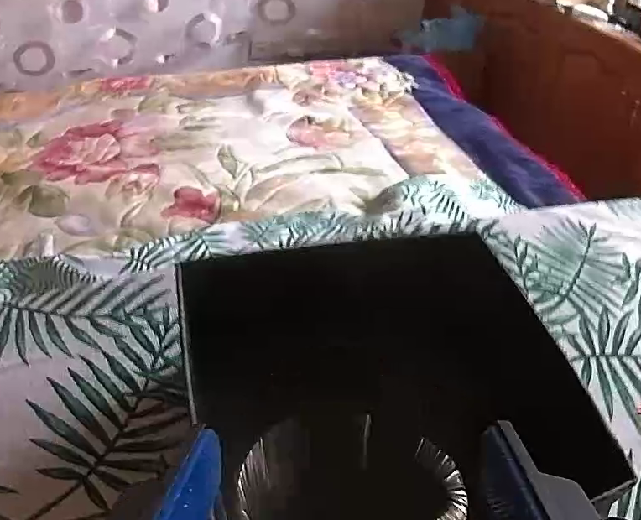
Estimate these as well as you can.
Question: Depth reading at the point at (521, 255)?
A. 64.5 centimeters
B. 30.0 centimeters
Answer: B

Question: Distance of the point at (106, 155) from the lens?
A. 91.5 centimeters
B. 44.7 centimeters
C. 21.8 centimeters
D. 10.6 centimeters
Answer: A

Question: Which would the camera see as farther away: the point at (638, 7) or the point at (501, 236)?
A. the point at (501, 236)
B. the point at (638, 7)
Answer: B

